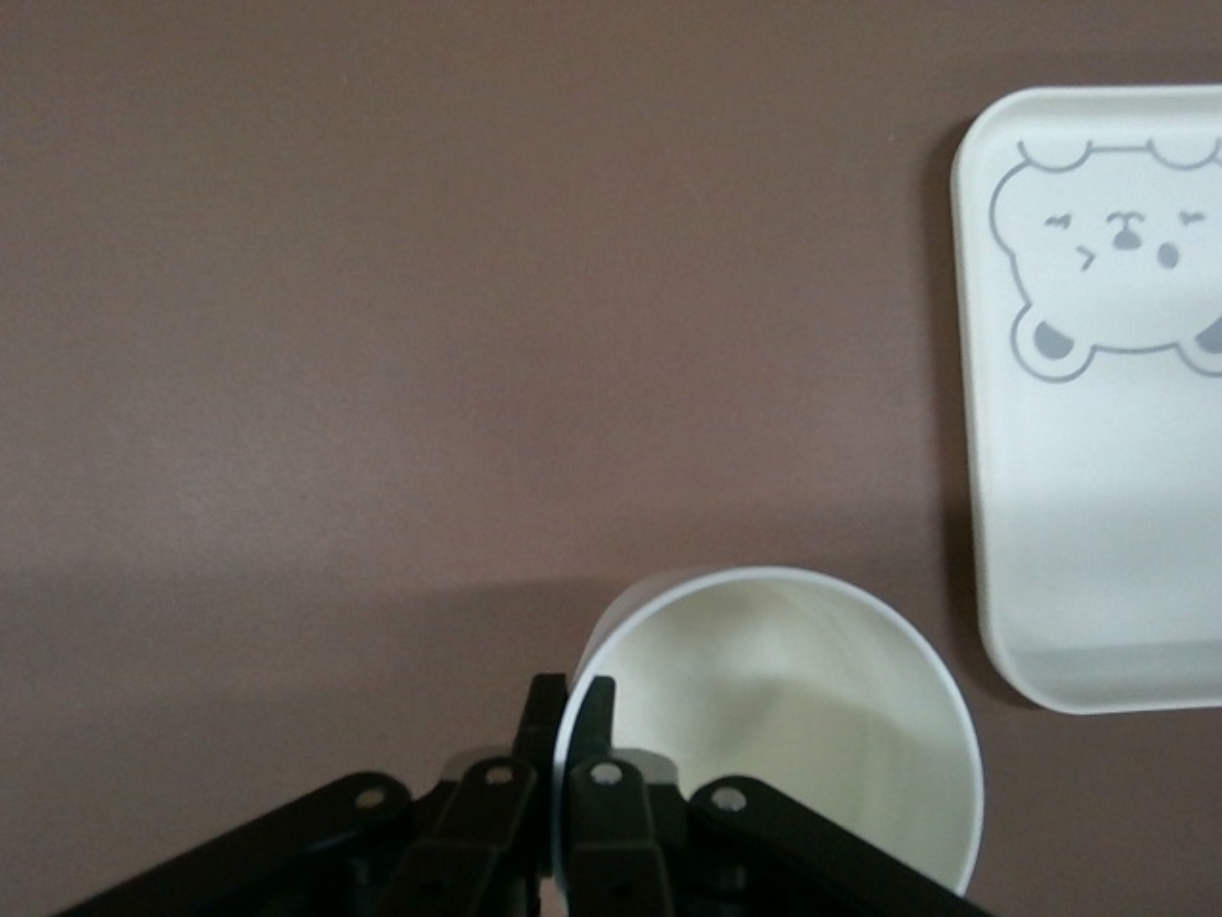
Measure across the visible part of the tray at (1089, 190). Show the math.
Actual span ≈ 22.1 cm
Opposite edges: (1087, 88), (1087, 711)
Span in pixels = 711 − 88 = 623 px
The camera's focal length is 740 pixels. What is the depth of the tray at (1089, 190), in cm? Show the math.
Distance from the camera = focal length × actual span ÷ span in pixels = 740 × 22.1 ÷ 623 = 26.3 cm
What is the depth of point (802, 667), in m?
0.192
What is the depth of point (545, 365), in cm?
26.2
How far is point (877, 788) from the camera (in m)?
0.164
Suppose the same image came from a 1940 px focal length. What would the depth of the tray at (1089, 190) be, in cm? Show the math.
Distance from the camera = focal length × actual span ÷ span in pixels = 1940 × 22.1 ÷ 623 = 68.8 cm
